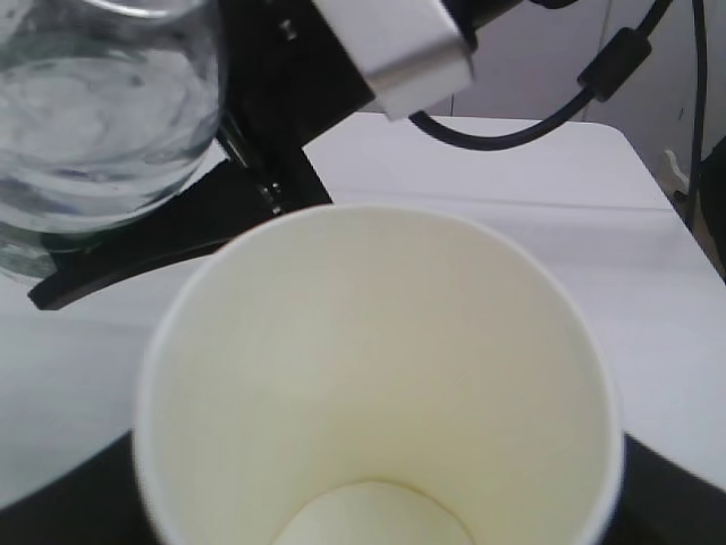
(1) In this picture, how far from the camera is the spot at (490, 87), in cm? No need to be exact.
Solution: 141 cm
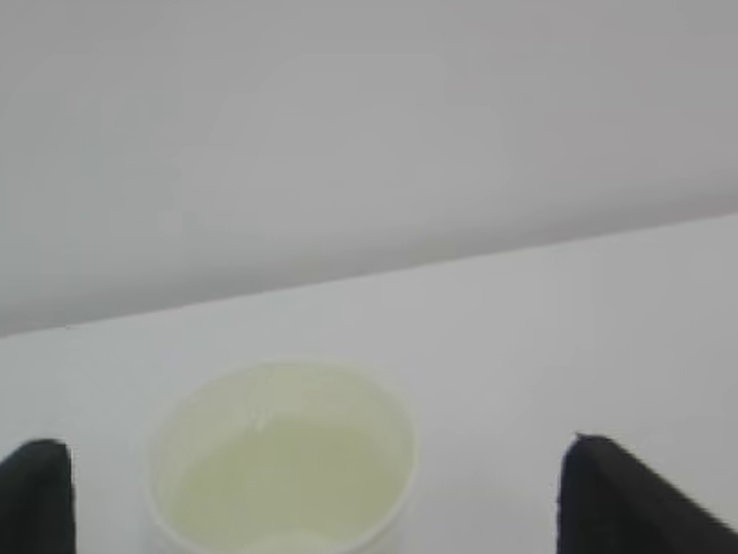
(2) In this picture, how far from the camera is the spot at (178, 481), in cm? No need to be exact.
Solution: 22 cm
